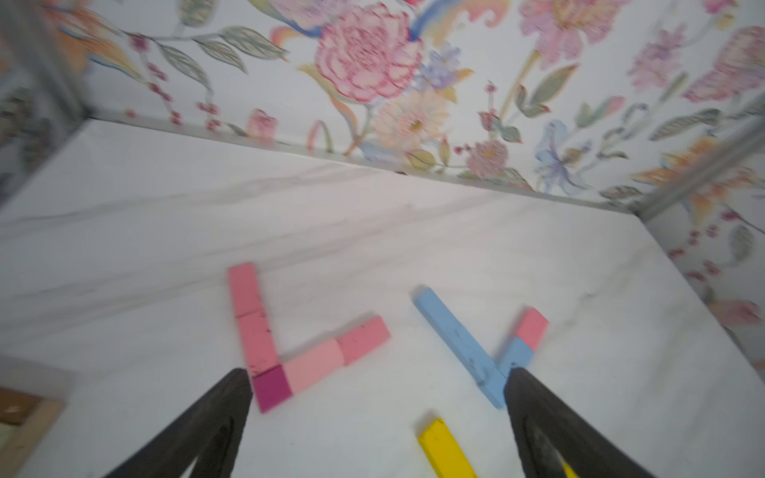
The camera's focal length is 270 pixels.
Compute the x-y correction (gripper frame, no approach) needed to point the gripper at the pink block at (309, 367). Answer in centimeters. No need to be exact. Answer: Shift 7 cm left and 15 cm down.
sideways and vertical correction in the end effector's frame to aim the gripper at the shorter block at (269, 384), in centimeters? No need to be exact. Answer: Shift 11 cm left and 15 cm down.
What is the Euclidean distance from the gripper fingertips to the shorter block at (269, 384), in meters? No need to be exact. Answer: I estimate 0.22 m.
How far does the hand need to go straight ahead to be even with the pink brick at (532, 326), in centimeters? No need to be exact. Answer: That'd be 22 cm.
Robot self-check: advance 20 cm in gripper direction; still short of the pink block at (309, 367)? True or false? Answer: False
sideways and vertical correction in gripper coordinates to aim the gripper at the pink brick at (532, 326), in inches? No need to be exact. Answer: Move 8 in right and 8 in down.
